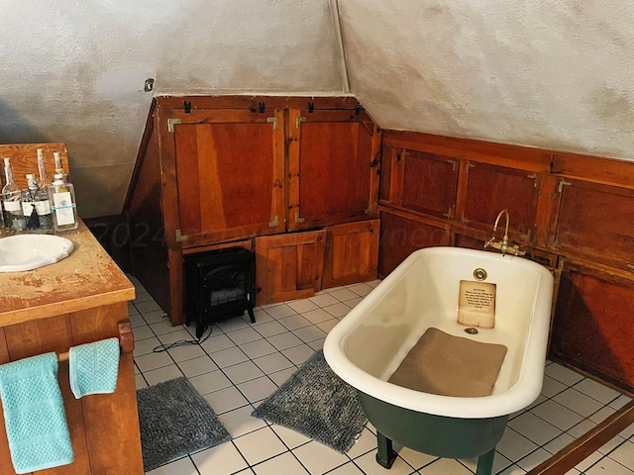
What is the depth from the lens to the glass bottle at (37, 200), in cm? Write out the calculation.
Opposite edges: (31, 174), (39, 233)
True size across the line of sight ≈ 25.8 cm
Size in pixels = √((39 - 31)² + (233 - 174)²) = 60 px
Focal length ≈ 510 px
Depth = focal length · true size / size in pixels = 510 · 25.8 / 60 = 219.3 cm
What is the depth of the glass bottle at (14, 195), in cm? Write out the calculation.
Opposite edges: (6, 157), (17, 233)
True size across the line of sight ≈ 33.4 cm
Size in pixels = √((17 - 6)² + (233 - 157)²) = 77 px
Depth = focal length · true size / size in pixels = 510 · 33.4 / 77 = 221.2 cm
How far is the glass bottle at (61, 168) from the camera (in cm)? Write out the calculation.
Opposite edges: (54, 152), (65, 182)
True size across the line of sight ≈ 14.6 cm
Size in pixels = √((65 - 54)² + (182 - 152)²) = 32 px
Depth = focal length · true size / size in pixels = 510 · 14.6 / 32 = 232.7 cm
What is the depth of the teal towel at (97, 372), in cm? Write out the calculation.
Opposite edges: (94, 341), (94, 394)
True size across the line of sight ≈ 16.7 cm
Size in pixels = 394 - 341 = 53 px
Depth = focal length · true size / size in pixels = 510 · 16.7 / 53 = 160.7 cm
